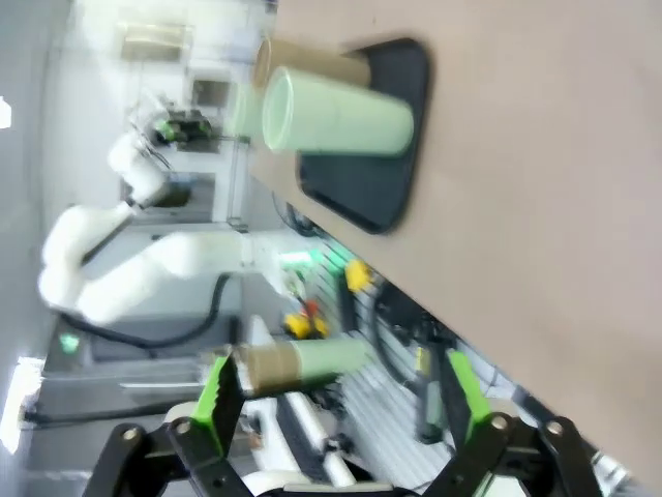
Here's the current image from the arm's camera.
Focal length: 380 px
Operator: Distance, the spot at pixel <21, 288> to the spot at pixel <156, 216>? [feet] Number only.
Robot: 5.9
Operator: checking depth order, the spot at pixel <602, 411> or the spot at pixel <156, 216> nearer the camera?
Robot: spot at pixel <602, 411>
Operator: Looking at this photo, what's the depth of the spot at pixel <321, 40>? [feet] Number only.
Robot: 2.1
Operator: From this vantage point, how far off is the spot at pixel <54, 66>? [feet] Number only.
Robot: 9.4
